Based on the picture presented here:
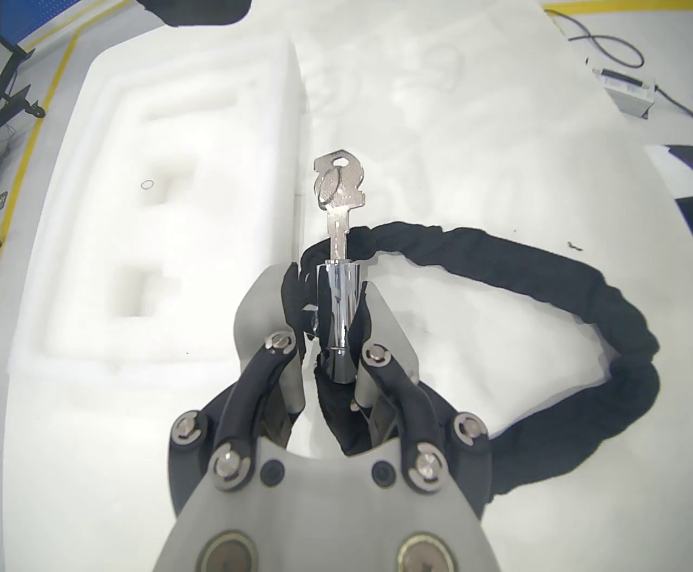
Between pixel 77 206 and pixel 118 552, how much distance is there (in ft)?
0.89

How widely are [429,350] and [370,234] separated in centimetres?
9.0

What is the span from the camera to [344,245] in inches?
4.59

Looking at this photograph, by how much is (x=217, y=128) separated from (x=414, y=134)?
0.560ft

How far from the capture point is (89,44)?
1.65 meters

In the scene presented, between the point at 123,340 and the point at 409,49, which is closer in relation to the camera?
the point at 123,340

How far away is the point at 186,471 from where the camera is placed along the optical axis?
2.43 inches

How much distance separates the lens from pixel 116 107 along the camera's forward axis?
235 mm

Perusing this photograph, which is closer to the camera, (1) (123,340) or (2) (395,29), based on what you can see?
(1) (123,340)

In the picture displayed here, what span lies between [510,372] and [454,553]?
0.480ft

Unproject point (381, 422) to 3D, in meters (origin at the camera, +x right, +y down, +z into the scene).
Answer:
(0.016, 0.040, 0.079)

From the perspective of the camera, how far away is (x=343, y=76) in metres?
0.26

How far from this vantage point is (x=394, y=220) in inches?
8.05

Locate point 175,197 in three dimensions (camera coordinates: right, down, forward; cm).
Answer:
(-12.4, -7.4, 20.1)

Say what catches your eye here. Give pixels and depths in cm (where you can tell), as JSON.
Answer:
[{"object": "chrome lock cylinder", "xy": [339, 325], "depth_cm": 10.7}, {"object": "black sleeved chain", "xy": [596, 303]}, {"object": "white foam tray", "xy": [163, 163], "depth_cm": 21.1}, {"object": "key", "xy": [341, 184], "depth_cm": 11.8}]

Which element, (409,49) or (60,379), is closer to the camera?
(60,379)

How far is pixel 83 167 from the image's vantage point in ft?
0.70

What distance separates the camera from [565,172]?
0.632 ft
